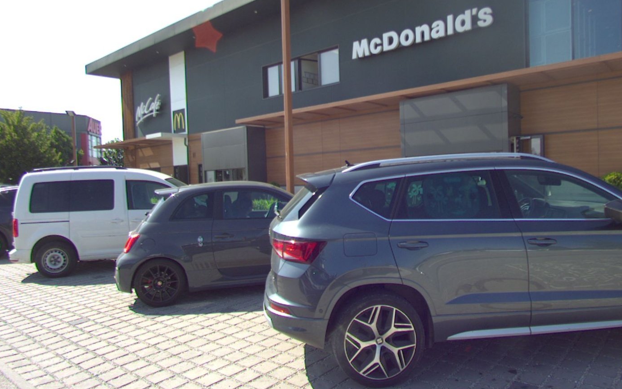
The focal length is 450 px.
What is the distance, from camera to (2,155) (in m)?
29.2

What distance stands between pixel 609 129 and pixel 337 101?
384 inches

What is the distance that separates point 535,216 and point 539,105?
1132 cm

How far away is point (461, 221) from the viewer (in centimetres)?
315

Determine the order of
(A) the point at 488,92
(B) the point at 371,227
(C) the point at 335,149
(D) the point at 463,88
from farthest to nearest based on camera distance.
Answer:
(C) the point at 335,149 → (D) the point at 463,88 → (A) the point at 488,92 → (B) the point at 371,227

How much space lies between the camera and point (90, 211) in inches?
312

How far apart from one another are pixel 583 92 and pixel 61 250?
13.1 m

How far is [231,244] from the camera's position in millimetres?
5689

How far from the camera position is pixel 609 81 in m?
11.7

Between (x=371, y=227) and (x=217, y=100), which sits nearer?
(x=371, y=227)

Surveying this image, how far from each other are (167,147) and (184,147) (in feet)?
6.15

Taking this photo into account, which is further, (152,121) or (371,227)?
(152,121)

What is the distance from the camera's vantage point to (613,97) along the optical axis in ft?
38.2

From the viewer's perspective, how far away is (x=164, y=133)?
2761 centimetres

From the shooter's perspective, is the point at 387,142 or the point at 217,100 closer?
the point at 387,142

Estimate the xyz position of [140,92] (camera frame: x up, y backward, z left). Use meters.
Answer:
(6.32, -29.23, 10.87)

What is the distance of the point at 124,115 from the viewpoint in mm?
30669

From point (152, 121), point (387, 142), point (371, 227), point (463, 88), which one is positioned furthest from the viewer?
point (152, 121)

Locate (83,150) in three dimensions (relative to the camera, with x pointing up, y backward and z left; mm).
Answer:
(6440, -69672, 34249)

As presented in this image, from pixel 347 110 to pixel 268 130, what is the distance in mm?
5178

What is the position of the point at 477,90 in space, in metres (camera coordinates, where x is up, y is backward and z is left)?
(3.00, -13.06, -4.94)

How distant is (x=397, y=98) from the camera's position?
49.8 ft

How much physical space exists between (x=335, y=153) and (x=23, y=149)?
2297 cm
